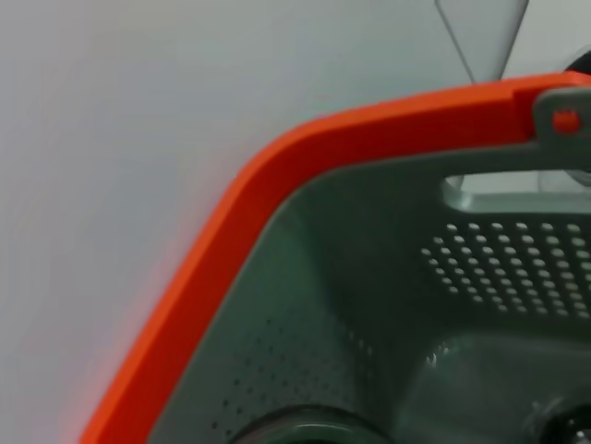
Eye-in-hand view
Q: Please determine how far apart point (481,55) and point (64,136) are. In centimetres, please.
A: 34.5cm
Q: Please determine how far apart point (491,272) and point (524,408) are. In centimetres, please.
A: 8.5cm
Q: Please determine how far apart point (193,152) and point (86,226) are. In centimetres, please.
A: 5.7cm
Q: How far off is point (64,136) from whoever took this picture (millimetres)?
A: 200mm
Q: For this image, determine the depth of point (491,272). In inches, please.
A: 10.9in
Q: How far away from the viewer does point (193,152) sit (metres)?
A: 0.242m
